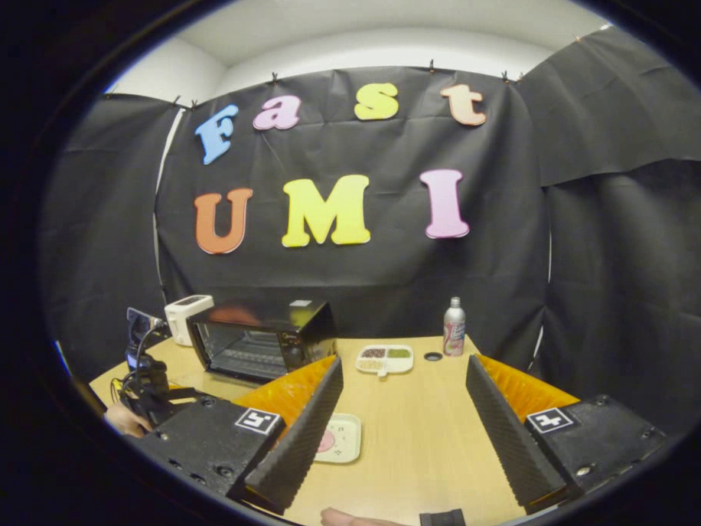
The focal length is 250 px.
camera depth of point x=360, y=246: 0.927 m
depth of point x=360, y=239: 0.927 m
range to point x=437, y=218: 0.865 m
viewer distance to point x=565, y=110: 0.473 m
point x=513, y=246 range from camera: 0.796 m
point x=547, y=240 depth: 0.741 m
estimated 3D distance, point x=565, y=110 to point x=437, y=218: 0.761 m
